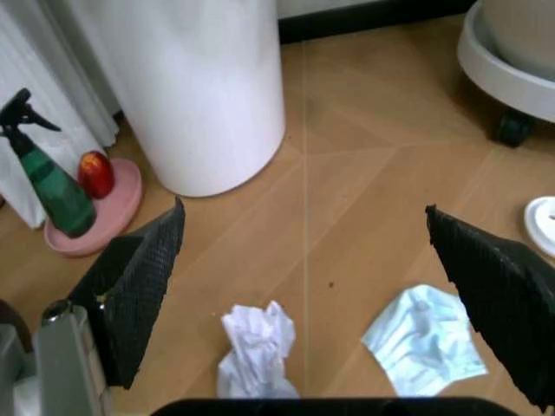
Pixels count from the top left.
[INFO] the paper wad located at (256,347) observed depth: 0.379 m
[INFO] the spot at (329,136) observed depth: 0.644 m
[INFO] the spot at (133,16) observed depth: 0.397 m
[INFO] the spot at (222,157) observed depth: 0.551 m
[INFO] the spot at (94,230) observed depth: 0.611 m
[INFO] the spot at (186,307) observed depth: 0.482 m
